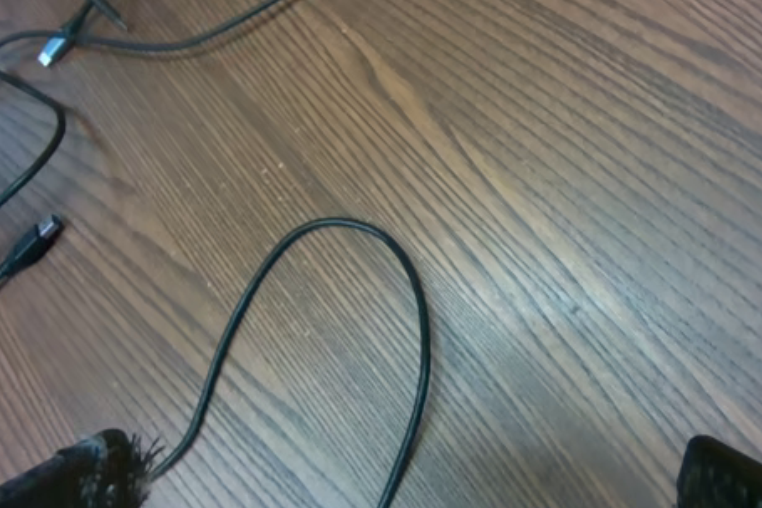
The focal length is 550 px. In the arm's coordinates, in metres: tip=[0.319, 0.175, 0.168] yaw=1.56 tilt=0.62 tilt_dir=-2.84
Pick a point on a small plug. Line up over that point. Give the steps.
Small plug: at (29, 250)
Going straight down, the gripper lands at: (496, 391)
Gap right in the picture ≈ -0.298 m
Gap up in the picture ≈ 0.079 m
Picture right, in the arm's axes = (cos(yaw), sin(yaw)) = (cos(1.56), sin(1.56)) = (0.011, 1.000)
Picture up, in the arm's axes = (-sin(yaw), cos(yaw)) = (-1.000, 0.011)
Move = gap right · picture right + gap up · picture up = -0.298 · (0.011, 1.000) + 0.079 · (-1.000, 0.011) = (-0.082, -0.297) m
Goal = tip + move = (0.319, 0.175) + (-0.082, -0.297) = (0.237, -0.122) m
Length of the move = √((-0.082)² + (-0.297)²) = 0.308 m
Lined up before the move (within 0.02 m)? 0.308 ≥ 0.02, so no
